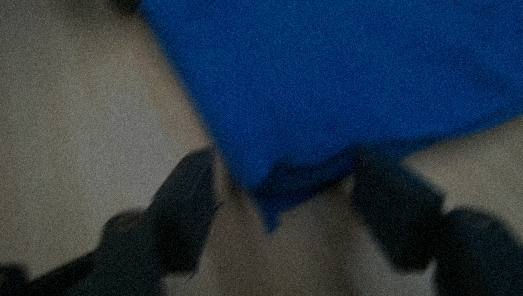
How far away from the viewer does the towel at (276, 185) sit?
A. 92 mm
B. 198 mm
A.
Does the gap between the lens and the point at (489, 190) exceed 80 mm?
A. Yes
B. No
A.
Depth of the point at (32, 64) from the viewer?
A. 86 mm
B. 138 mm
B.
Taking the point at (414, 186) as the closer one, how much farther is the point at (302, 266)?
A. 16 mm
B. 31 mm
B.
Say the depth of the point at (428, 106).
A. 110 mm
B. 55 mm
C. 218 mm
A.
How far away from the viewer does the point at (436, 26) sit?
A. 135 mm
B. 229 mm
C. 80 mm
A.
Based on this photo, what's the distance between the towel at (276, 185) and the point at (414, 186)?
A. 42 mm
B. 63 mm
A.
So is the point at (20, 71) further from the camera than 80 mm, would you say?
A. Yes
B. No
A.
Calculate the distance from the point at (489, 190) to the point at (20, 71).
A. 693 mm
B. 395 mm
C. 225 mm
C.
